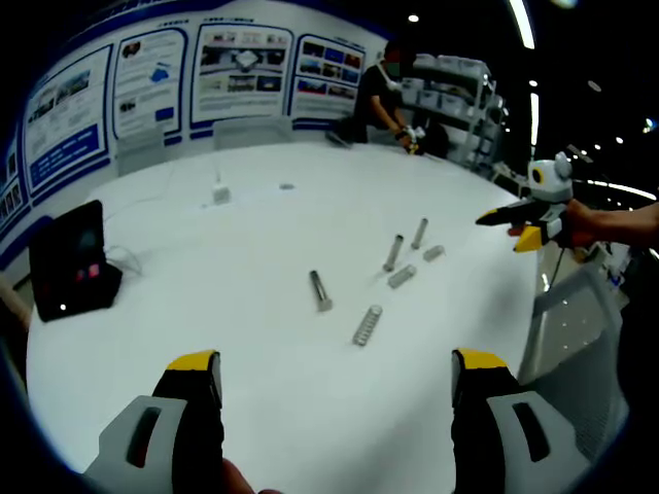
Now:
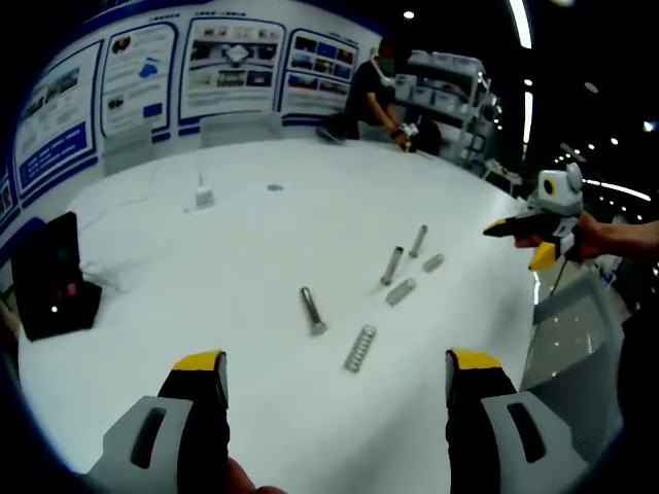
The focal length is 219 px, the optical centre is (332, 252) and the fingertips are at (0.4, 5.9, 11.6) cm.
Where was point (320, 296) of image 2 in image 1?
[327, 278]
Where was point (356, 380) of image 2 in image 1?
[362, 353]
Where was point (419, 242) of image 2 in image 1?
[420, 235]
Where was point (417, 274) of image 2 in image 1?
[418, 262]
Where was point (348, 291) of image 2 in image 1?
[353, 275]
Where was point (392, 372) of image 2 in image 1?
[395, 348]
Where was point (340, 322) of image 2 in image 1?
[346, 302]
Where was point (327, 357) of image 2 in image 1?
[334, 333]
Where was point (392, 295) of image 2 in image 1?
[394, 279]
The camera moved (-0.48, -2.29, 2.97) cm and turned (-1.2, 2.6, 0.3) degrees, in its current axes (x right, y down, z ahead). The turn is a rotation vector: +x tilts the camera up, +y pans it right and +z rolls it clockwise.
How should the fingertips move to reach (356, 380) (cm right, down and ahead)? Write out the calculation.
Same point in image 1: (362, 353)
Lens distortion: too large to triangulate
Depth ≈ 18.2 cm
Right of the camera ≈ 2.3 cm
Down from the camera ≈ 12.2 cm
Offset = (right, down, depth) - fingertips = (2.3, 12.2, 18.2) - (0.4, 5.9, 11.6) = (1.9, 6.3, 6.6) cm
Is that point where the fingertips would close? no
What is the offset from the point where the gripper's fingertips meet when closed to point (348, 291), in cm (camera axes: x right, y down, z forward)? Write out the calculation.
Same point in image 1: (353, 275)
Lens distortion: small
With the camera's turn undone = (353, 275) rotated by (1.2, -2.6, -0.3) degrees = (343, 270)
Shift in y = 270 - 291 = -21 px
Pixels from centre = 270 - 252 = 18 px
Depth = (focal length × move down - pixels from centre × move ahead) / shift = (219 × (-2.29) - 18 × 2.97) / (-21) = (-501.51 - 53.46) / (-21) = -554.97 / (-21) = 26.4 cm
Right of the camera ≈ 1.9 cm
Down from the camera ≈ 4.9 cm
Offset = (right, down, depth) - fingertips = (1.9, 4.9, 26.4) - (0.4, 5.9, 11.6) = (1.5, -1.0, 14.8) cm
Is that point where the fingertips would close? no
